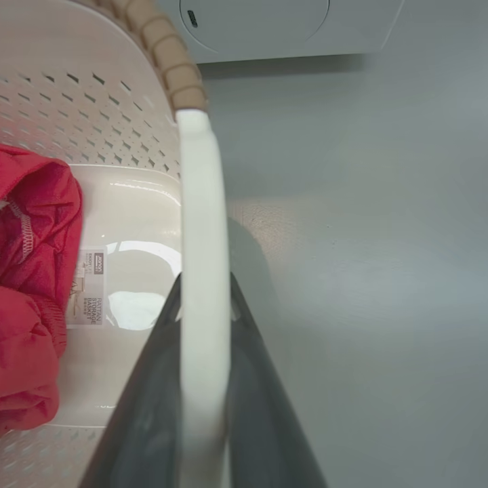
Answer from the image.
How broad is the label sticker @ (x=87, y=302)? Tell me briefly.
Side to side, the width of the label sticker @ (x=87, y=302) is about 0.023 m.
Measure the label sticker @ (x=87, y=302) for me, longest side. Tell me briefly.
The object referred to as the label sticker @ (x=87, y=302) is roughly 0.055 m long.
